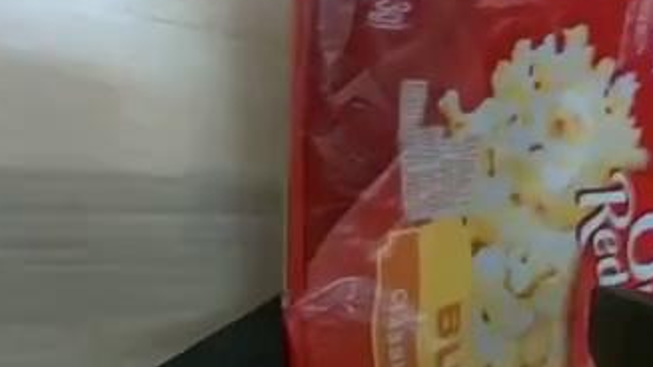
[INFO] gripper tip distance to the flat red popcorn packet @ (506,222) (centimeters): 2.1
